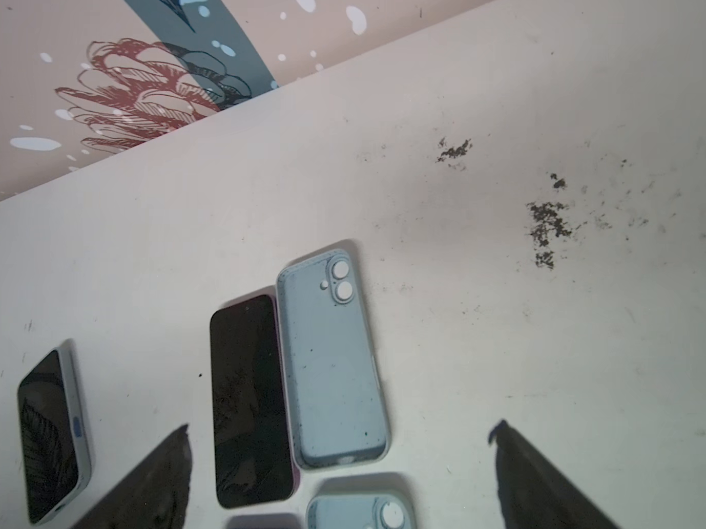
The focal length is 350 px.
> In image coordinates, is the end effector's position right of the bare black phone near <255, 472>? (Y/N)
Y.
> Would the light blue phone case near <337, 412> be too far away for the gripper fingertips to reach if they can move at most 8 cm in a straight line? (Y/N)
Y.
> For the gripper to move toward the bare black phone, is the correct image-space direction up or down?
Down.
